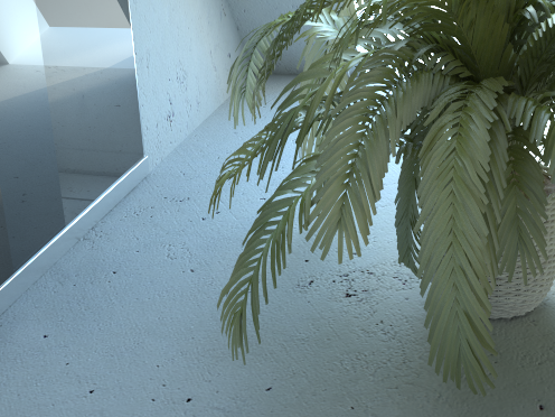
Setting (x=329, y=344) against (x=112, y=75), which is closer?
(x=329, y=344)

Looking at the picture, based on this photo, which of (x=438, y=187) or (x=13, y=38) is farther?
(x=13, y=38)

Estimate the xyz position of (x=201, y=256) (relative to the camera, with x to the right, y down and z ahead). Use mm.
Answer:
(-184, 115, 2408)

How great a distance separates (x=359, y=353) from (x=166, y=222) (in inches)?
30.8

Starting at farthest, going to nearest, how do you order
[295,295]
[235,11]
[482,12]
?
[235,11] > [295,295] > [482,12]

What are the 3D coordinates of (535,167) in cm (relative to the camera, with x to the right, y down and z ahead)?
(45, -7, 181)

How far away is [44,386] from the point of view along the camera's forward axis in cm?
193

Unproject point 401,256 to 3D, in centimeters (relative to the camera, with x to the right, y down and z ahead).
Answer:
(24, 9, 196)

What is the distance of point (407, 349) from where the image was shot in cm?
201

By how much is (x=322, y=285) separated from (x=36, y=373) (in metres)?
0.67

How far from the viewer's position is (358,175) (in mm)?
1692

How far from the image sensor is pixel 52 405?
187cm

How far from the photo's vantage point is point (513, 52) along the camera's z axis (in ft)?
6.64

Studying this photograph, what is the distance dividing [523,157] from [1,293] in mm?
1142

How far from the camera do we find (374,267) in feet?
7.63

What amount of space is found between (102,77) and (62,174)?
1.02ft

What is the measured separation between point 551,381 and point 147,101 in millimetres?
1435

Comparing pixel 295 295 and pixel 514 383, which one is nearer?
pixel 514 383

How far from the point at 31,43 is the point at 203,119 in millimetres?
1130

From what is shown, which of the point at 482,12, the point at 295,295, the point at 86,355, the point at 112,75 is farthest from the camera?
the point at 112,75

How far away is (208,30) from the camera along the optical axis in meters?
3.28

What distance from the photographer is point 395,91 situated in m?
1.75

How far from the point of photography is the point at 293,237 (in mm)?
2483
